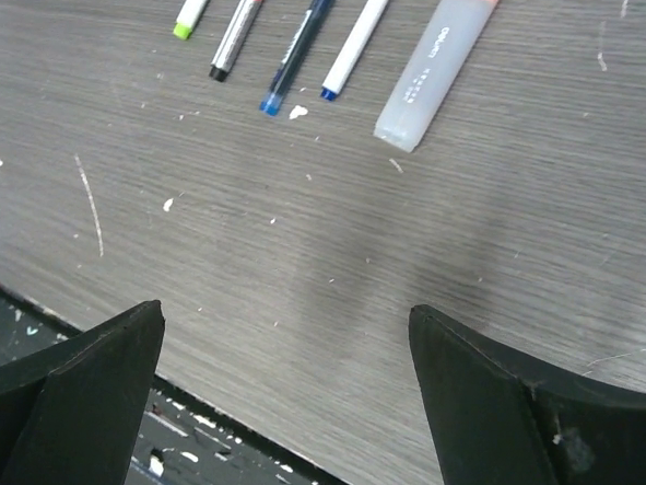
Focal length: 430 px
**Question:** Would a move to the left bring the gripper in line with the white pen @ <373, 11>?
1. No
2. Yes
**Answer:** 1

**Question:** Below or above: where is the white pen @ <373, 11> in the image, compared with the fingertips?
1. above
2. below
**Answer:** 1

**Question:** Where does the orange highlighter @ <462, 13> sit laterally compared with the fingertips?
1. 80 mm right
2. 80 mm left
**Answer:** 1

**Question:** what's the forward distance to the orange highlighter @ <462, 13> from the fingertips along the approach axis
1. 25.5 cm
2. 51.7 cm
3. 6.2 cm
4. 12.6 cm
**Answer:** 4

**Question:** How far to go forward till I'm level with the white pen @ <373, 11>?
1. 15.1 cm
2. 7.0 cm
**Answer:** 1

